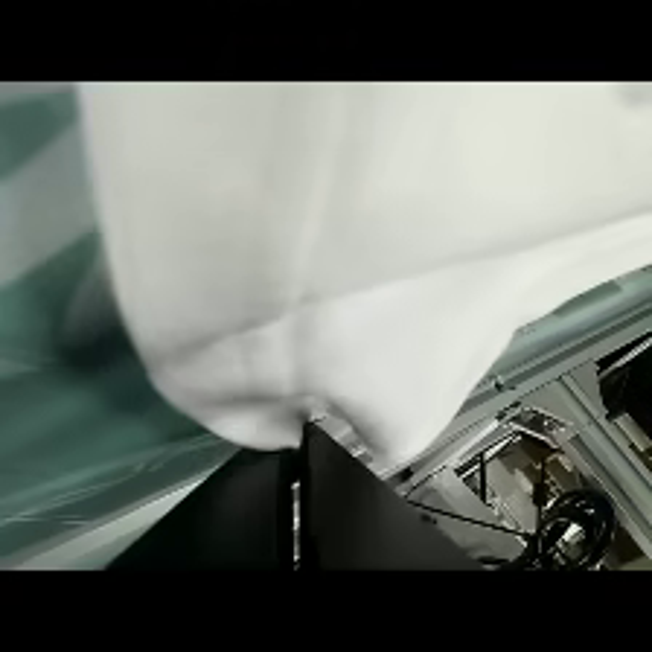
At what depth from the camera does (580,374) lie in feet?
1.22

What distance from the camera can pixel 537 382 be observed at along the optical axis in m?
0.36

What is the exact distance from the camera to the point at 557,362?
14.42 inches
